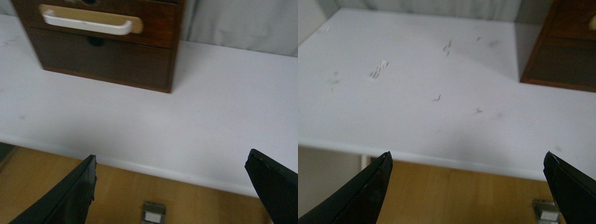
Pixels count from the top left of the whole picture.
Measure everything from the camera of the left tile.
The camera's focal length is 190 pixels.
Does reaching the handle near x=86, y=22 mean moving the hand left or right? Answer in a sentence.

To line up with the handle near x=86, y=22, the gripper must shift left.

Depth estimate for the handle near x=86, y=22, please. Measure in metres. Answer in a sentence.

Along the camera's viewing axis, the handle near x=86, y=22 is 0.326 m out.

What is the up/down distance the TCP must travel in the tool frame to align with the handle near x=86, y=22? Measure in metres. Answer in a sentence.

The up/down offset of the handle near x=86, y=22 from the tool axis, in the gripper's own frame, is 0.047 m up.

